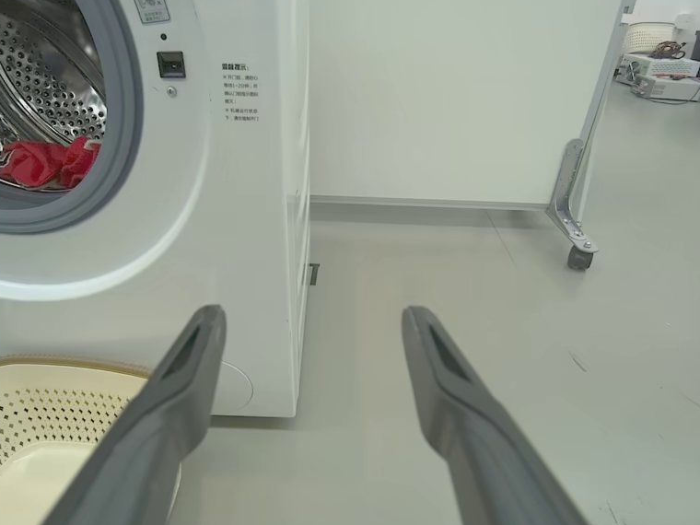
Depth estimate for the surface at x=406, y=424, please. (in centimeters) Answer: around 60.1 centimeters
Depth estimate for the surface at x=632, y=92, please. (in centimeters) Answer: around 232.6 centimeters
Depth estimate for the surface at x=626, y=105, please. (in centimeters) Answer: around 212.6 centimeters
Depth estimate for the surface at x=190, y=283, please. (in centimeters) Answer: around 43.5 centimeters
